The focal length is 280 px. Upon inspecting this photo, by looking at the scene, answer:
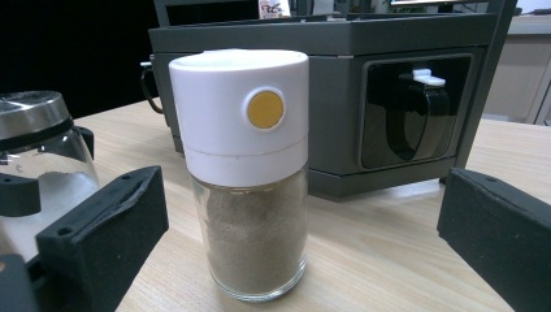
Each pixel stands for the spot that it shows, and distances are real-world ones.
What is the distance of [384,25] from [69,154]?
0.215 m

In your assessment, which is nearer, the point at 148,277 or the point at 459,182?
the point at 459,182

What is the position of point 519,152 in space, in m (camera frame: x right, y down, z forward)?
(0.269, -0.004, 0.309)

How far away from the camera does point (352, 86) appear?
18.8cm

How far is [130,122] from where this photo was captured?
454 millimetres

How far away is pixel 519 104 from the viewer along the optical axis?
1.277m

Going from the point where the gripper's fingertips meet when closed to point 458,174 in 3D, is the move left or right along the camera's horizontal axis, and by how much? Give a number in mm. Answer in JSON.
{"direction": "right", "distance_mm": 44}

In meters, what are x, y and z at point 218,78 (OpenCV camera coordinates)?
(-0.019, -0.026, 0.095)

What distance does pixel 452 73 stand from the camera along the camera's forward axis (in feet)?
0.654

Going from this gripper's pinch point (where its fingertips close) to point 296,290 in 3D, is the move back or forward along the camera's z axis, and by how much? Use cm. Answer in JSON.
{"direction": "forward", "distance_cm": 4.9}

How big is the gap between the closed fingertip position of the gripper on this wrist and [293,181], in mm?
14

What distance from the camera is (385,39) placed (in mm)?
180

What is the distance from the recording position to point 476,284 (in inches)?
6.33

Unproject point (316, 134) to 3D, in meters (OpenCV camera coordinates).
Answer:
(0.032, -0.016, 0.217)

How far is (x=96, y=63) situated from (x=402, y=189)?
2.845 ft

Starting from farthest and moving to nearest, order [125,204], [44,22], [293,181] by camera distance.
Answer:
1. [44,22]
2. [293,181]
3. [125,204]

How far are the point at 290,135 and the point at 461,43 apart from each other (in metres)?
0.163

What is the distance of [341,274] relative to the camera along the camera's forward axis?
0.560ft

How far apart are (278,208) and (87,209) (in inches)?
3.03

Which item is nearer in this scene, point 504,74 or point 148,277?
point 148,277

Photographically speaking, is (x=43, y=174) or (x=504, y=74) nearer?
(x=43, y=174)

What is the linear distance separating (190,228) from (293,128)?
141 mm

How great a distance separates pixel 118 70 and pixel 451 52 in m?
0.887

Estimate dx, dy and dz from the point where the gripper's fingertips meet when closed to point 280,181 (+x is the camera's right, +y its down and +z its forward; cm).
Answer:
(-0.7, 0.4, 0.6)

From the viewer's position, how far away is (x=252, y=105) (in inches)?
3.92

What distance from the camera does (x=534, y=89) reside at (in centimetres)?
122.7

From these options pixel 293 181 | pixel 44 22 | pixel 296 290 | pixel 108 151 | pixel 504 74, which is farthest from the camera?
pixel 504 74
